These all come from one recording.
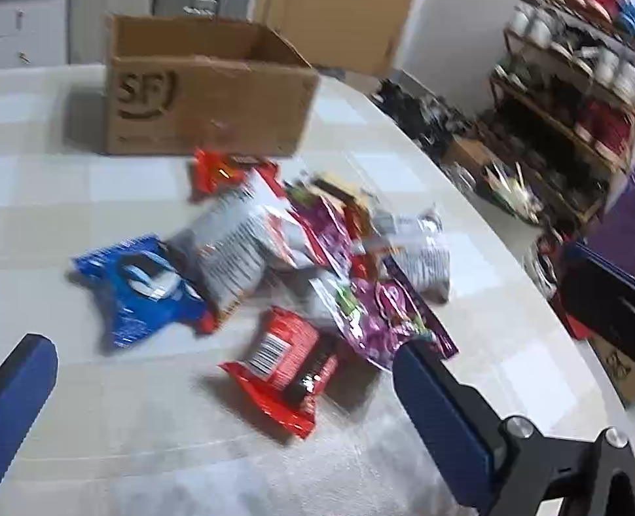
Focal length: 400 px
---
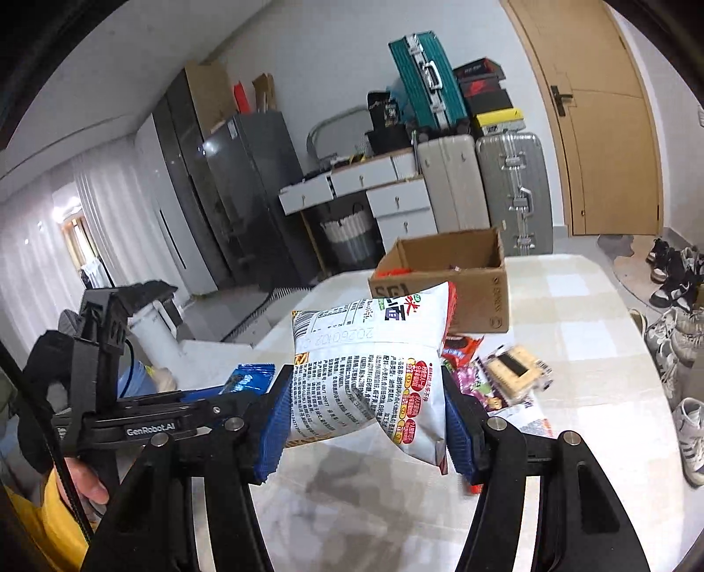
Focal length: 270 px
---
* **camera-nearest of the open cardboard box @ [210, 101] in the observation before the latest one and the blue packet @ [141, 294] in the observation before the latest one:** blue packet
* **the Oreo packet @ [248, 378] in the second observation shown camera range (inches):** 8.7
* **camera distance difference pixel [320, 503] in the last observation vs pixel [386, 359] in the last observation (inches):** 4.5
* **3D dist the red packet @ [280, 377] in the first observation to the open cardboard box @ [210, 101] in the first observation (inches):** 11.1
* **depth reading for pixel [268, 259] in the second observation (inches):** 80.6
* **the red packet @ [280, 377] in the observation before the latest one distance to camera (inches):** 9.7
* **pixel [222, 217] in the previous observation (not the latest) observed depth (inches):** 11.4
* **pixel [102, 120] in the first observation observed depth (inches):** 16.0
